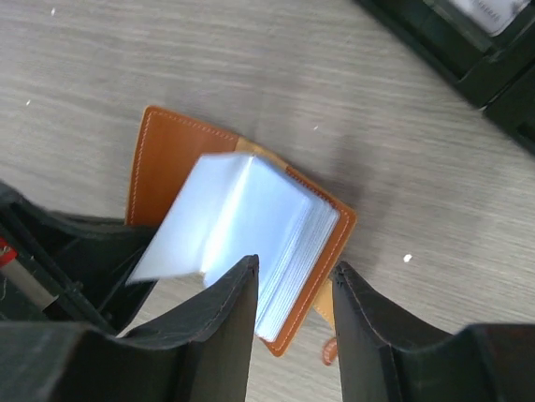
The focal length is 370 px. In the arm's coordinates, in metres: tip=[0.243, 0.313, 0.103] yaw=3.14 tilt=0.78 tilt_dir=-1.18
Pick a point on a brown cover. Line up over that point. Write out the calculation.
Brown cover: at (173, 140)
Spot straight below the gripper: (330, 241)
Gap right in the image ≈ -0.099 m
Gap up in the image ≈ 0.055 m
Image right, in the arm's axes = (cos(yaw), sin(yaw)) = (cos(3.14), sin(3.14)) = (-1.000, 0.002)
Image up, in the arm's axes = (-sin(yaw), cos(yaw)) = (-0.002, -1.000)
Move = gap right × image right + gap up × image up = -0.099 × (-1.000, 0.002) + 0.055 × (-0.002, -1.000) = (0.099, -0.055) m
New position = tip + move = (0.243, 0.313) + (0.099, -0.055) = (0.342, 0.258) m
Length of the move = √(0.099² + (-0.055)²) = 0.113 m
Lined up before moving (within 0.02 m)? 0.113 ≥ 0.02, so no
